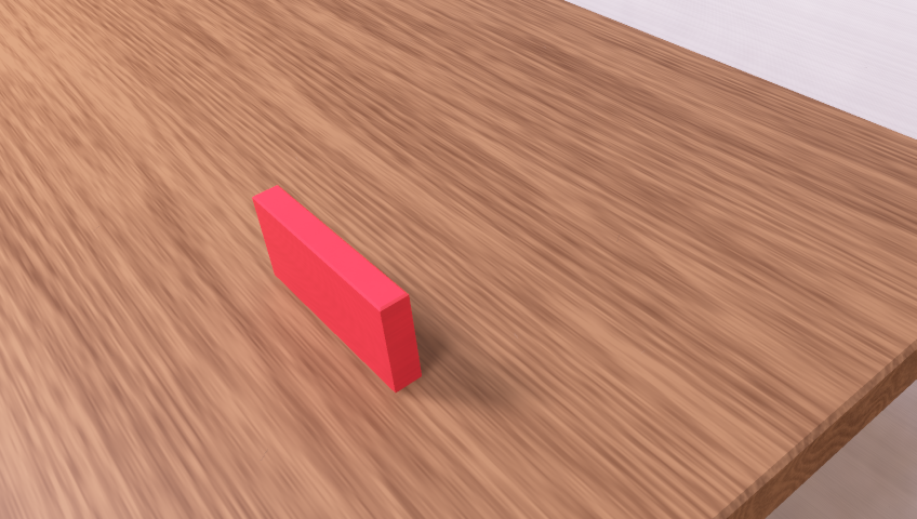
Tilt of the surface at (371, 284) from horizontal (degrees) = 0
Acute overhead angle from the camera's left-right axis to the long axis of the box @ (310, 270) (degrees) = 51
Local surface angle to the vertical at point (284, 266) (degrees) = 0
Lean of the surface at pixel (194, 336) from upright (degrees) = 90
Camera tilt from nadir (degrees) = 50
